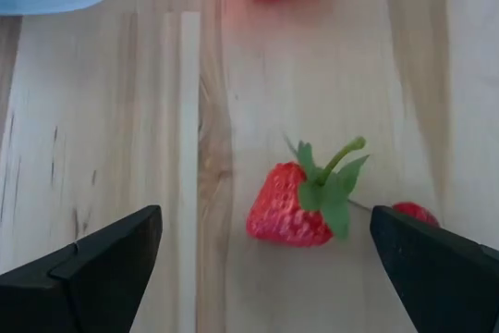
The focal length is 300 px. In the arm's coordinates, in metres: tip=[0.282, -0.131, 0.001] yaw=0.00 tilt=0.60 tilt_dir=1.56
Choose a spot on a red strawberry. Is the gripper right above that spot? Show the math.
Red strawberry: at (292, 208)
Spot straight below the gripper: (274, 221)
Error right in the picture: about 0.005 m
Error up in the picture: about 0.003 m
Picture right, in the arm's axes = (cos(yaw), sin(yaw)) = (cos(0.00), sin(0.00)) = (1.000, 0.000)
Picture up, in the arm's axes = (-sin(yaw), cos(yaw)) = (0.000, 1.000)
Move = error right * picture right + error up * picture up = 0.005 * (1.000, 0.000) + 0.003 * (0.000, 1.000) = (0.005, 0.003) m
Target = tip + move = (0.282, -0.131) + (0.005, 0.003) = (0.287, -0.128) m
Distance to move = sqrt(0.005^2 + 0.003^2) = 0.006 m
Lined up (within 0.02 m)? 0.006 < 0.02, so yes
